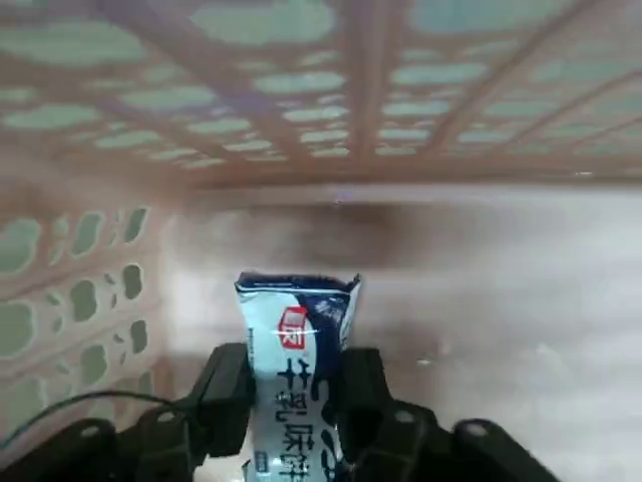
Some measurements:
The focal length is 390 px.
Taking depth into account, the spot at (x=539, y=130) and the spot at (x=53, y=383) are 151 mm apart.
Taking depth into account, the spot at (x=620, y=383) and the spot at (x=541, y=167) are 99 mm apart.
Taking depth into account, the spot at (x=131, y=207) and the spot at (x=521, y=166) are 140 mm apart.
From the lens, the spot at (x=541, y=167) is about 139 mm away.
